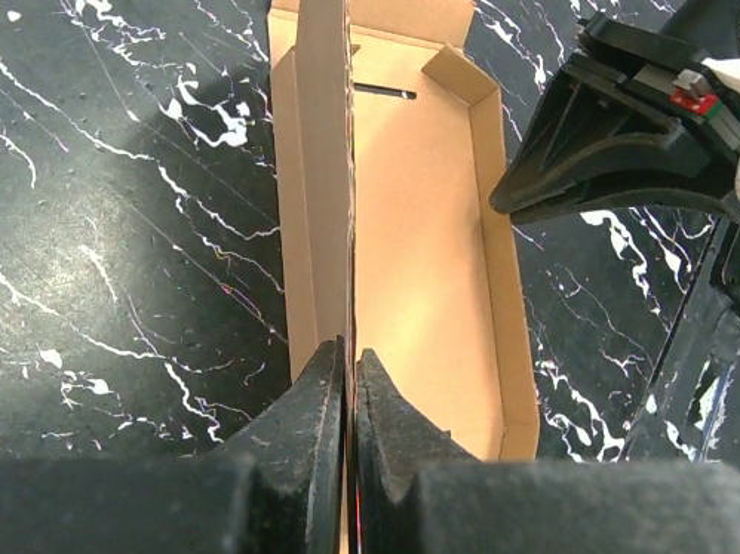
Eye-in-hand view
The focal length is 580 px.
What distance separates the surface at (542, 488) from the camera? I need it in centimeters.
About 3.3 cm from the camera.

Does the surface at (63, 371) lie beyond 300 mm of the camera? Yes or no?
No.

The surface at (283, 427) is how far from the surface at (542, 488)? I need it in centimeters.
Straight line: 6.3 cm.

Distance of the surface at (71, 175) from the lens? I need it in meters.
Its depth is about 0.247 m.

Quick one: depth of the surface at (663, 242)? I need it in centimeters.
Its depth is about 44.2 cm.

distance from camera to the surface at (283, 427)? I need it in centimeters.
The depth is 9.0 cm.

